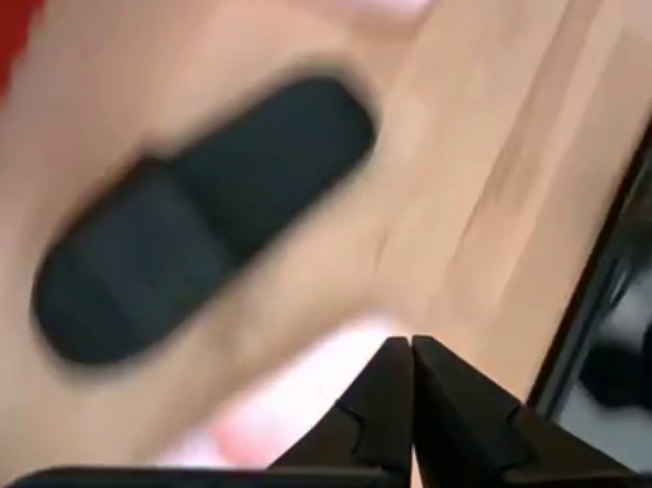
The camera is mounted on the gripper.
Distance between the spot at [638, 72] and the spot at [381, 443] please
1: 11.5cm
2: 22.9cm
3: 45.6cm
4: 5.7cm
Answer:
3
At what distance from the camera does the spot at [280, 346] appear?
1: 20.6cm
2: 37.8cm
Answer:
2
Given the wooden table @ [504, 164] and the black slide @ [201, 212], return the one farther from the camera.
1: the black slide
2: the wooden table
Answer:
2
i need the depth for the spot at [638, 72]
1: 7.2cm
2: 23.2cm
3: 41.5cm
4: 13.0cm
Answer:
3
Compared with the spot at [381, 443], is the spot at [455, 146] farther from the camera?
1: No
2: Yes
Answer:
2
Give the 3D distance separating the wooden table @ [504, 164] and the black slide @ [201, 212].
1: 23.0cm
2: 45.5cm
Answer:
1
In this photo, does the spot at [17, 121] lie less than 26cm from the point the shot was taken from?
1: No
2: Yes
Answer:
1
